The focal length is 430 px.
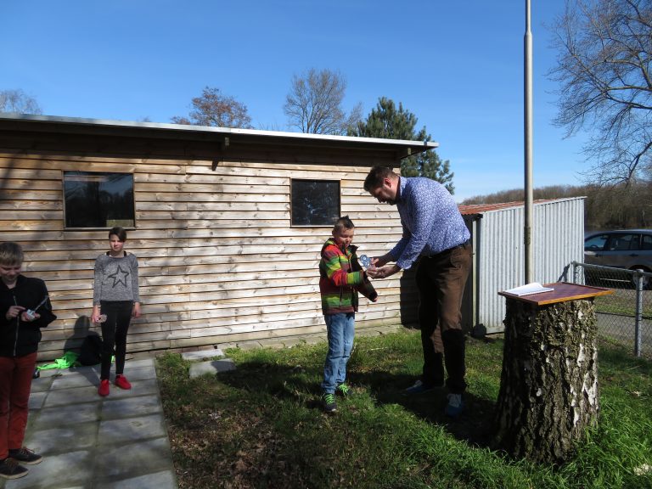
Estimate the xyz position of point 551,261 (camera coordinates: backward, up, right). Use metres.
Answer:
(-7.28, -0.28, 3.83)

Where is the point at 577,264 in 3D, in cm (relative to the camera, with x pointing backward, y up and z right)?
(-698, -33, 410)

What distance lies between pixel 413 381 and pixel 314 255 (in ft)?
10.1

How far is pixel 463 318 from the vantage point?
685 centimetres

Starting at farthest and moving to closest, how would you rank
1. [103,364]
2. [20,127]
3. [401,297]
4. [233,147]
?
[401,297] > [233,147] > [20,127] > [103,364]

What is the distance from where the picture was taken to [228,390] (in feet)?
14.1

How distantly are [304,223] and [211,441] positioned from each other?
4.07 meters

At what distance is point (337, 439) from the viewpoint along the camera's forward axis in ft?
10.1

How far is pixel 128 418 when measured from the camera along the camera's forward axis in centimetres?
378

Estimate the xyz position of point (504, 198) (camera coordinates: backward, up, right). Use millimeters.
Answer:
(-53094, 5739, 22166)

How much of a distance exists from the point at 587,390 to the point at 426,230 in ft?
4.84

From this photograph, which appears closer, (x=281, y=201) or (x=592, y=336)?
(x=592, y=336)

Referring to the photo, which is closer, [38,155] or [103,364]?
[103,364]

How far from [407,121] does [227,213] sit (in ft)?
65.5

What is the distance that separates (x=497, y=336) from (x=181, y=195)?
5191mm

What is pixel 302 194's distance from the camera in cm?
681

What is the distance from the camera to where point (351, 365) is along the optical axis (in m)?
4.79

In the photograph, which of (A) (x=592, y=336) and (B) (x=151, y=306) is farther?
(B) (x=151, y=306)

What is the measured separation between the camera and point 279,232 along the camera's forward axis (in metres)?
6.63

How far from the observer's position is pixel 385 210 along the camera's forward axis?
288 inches

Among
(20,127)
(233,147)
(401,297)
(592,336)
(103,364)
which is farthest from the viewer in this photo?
(401,297)

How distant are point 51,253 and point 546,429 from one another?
572 centimetres

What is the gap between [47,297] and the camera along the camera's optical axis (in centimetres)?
314
